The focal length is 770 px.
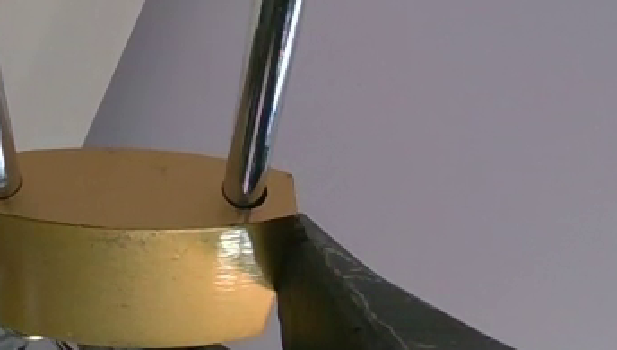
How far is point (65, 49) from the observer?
23.65 inches

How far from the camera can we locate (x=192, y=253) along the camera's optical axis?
125mm

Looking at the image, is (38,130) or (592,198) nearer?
(38,130)

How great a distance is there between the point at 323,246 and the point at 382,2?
0.635m

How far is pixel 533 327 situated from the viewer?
0.730 m

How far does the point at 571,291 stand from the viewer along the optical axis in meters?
0.725

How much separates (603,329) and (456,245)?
134mm

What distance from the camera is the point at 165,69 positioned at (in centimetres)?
75.7

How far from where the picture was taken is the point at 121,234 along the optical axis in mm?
119

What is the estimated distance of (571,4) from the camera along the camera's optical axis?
28.15 inches

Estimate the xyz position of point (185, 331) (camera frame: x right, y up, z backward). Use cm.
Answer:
(-2.2, -2.7, -13.4)

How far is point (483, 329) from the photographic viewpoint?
0.735 meters

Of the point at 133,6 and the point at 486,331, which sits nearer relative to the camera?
the point at 133,6

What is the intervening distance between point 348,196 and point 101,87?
25.3 cm

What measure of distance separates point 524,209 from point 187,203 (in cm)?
63.3

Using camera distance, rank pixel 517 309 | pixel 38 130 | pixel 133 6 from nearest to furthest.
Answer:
pixel 38 130
pixel 133 6
pixel 517 309

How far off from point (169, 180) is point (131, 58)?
0.659 m

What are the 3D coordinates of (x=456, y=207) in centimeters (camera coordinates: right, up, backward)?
(12.6, -2.8, -73.3)

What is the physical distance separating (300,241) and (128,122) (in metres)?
0.664

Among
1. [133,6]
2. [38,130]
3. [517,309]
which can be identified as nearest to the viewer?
[38,130]

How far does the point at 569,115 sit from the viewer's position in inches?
28.33

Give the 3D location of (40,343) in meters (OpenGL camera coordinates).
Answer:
(-0.286, -0.182, -0.794)
